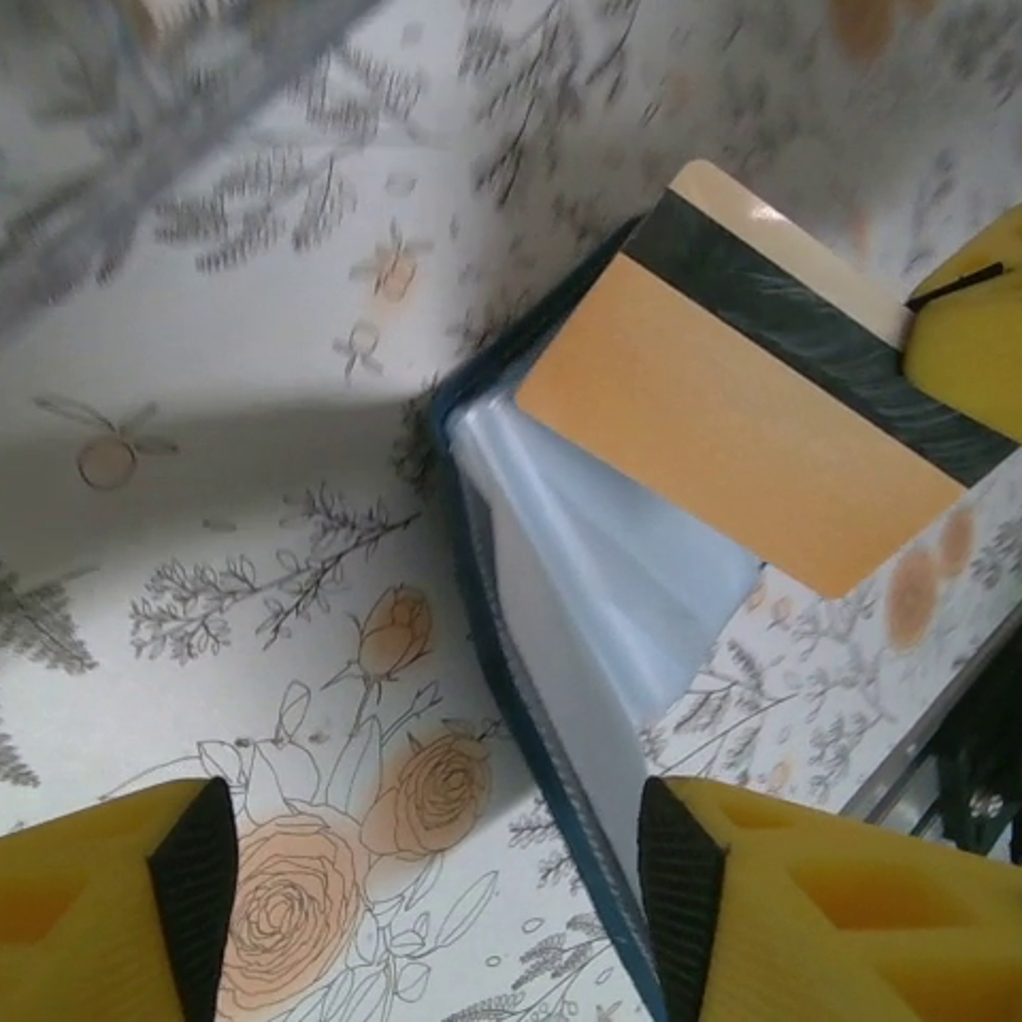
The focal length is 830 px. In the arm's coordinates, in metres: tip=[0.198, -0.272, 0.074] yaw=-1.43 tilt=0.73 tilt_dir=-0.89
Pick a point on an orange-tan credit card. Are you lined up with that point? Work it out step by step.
Orange-tan credit card: at (735, 426)
Going straight down, the gripper lands at: (214, 684)
Error right in the picture ~ 0.084 m
Error up in the picture ~ 0.043 m
Picture right, in the arm's axes = (cos(yaw), sin(yaw)) = (cos(-1.43), sin(-1.43)) = (0.140, -0.990)
Picture up, in the arm's axes = (-sin(yaw), cos(yaw)) = (0.990, 0.140)
Move = error right * picture right + error up * picture up = 0.084 * (0.140, -0.990) + 0.043 * (0.990, 0.140) = (0.054, -0.077) m
New position = tip + move = (0.198, -0.272) + (0.054, -0.077) = (0.252, -0.349) m
Distance to move = sqrt(0.054**2 + (-0.077)**2) = 0.094 m
Lined up (within 0.02 m)? 0.094 >= 0.02, so no
